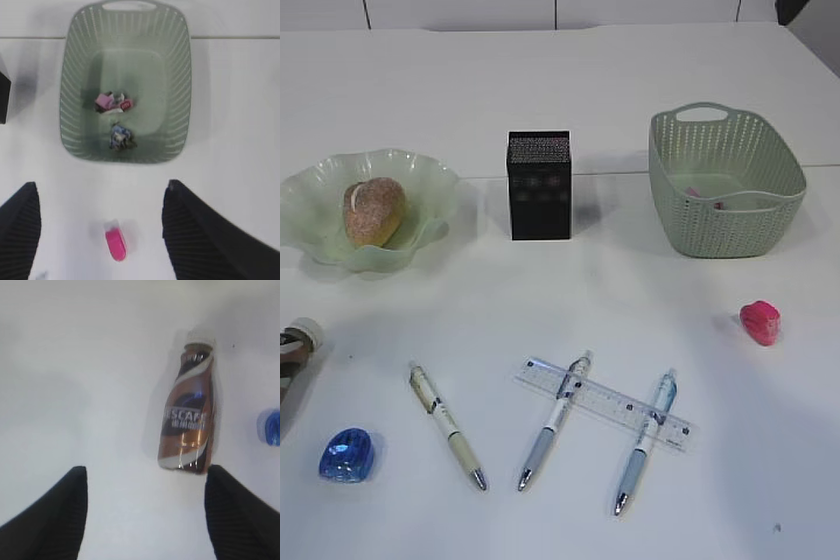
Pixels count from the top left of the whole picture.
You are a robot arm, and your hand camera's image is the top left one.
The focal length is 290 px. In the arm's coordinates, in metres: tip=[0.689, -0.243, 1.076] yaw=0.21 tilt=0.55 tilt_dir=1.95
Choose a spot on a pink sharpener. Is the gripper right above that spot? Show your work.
Pink sharpener: pixel (116, 242)
Going straight down, the gripper lands at: (116, 168)
Offset right in the picture ≈ 0.000 m
Offset up in the picture ≈ -0.090 m
Picture right, in the arm's axes = (cos(yaw), sin(yaw)) = (cos(0.21), sin(0.21)) = (0.978, 0.208)
Picture up, in the arm's axes = (-sin(yaw), cos(yaw)) = (-0.208, 0.978)
Move = offset right * picture right + offset up * picture up = 0.000 * (0.978, 0.208) + (-0.090) * (-0.208, 0.978) = (0.019, -0.088) m
Goal = tip + move = (0.689, -0.243) + (0.019, -0.088) = (0.708, -0.331) m
Length of the move = sqrt(0.019^2 + (-0.088)^2) = 0.090 m
Lined up (within 0.02 m)? 0.090 >= 0.02, so no
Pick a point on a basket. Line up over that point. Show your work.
Basket: pixel (80, 87)
Going straight down, the gripper lands at: (116, 168)
Offset right in the picture ≈ -0.052 m
Offset up in the picture ≈ 0.120 m
Picture right, in the arm's axes = (cos(yaw), sin(yaw)) = (cos(0.21), sin(0.21)) = (0.978, 0.208)
Picture up, in the arm's axes = (-sin(yaw), cos(yaw)) = (-0.208, 0.978)
Move = offset right * picture right + offset up * picture up = -0.052 * (0.978, 0.208) + 0.120 * (-0.208, 0.978) = (-0.076, 0.107) m
Goal = tip + move = (0.689, -0.243) + (-0.076, 0.107) = (0.613, -0.136) m
Length of the move = sqrt((-0.076)^2 + 0.107^2) = 0.131 m
Lined up to begin with (within 0.02 m)? 0.131 >= 0.02, so no
